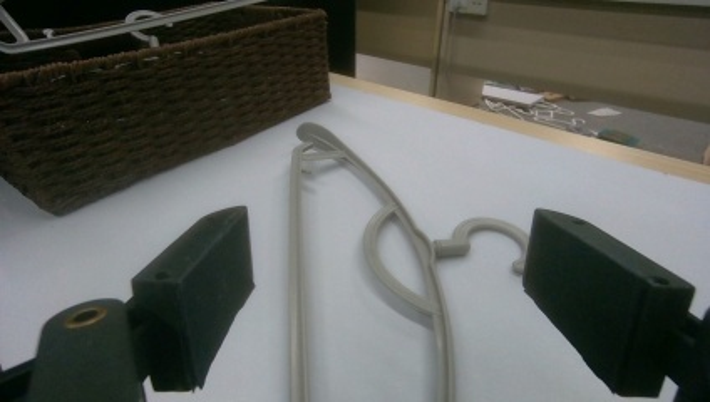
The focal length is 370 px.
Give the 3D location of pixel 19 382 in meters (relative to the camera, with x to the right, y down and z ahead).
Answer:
(-0.052, 0.028, 0.057)

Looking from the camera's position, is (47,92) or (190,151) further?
(190,151)

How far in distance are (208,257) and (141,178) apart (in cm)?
35.9

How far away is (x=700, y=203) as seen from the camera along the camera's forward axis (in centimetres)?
32.9

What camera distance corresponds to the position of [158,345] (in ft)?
0.22

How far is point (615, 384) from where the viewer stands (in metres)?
0.07

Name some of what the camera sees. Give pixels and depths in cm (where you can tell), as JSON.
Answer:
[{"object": "basket", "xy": [168, 92], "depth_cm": 36.1}, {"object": "hanger", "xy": [293, 252]}]

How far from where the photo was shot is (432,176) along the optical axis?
0.37m

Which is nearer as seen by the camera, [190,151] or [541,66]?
[190,151]

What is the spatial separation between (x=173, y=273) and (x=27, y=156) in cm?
33.4

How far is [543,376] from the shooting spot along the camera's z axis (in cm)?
20.1

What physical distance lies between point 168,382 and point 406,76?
211.5cm

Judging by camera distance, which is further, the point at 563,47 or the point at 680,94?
the point at 563,47

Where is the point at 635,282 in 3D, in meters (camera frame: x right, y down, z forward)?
(0.051, 0.015, 0.066)

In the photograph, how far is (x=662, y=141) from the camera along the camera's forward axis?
1778 mm

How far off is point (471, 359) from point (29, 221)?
381 millimetres

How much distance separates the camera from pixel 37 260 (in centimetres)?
28.3

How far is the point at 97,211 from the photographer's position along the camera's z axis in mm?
333
